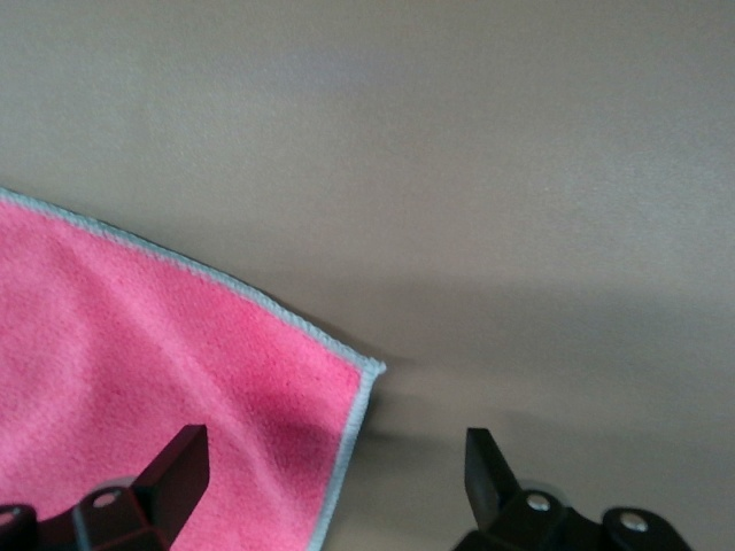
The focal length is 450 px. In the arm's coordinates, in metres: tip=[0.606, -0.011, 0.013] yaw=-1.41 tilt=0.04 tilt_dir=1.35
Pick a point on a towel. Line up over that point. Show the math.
Towel: pixel (131, 343)
Spot straight below the gripper: (343, 429)
Offset right in the image: about -0.085 m
Offset up in the image: about 0.033 m
Image right, in the arm's axes = (cos(yaw), sin(yaw)) = (cos(-1.41), sin(-1.41)) = (0.160, -0.987)
Image up, in the arm's axes = (-sin(yaw), cos(yaw)) = (0.987, 0.160)
Move = offset right * image right + offset up * image up = -0.085 * (0.160, -0.987) + 0.033 * (0.987, 0.160) = (0.019, 0.089) m
Goal = tip + move = (0.606, -0.011) + (0.019, 0.089) = (0.625, 0.078) m
Length of the move = sqrt(0.019^2 + 0.089^2) = 0.091 m
Lined up to begin with (within 0.02 m)? 0.091 >= 0.02, so no
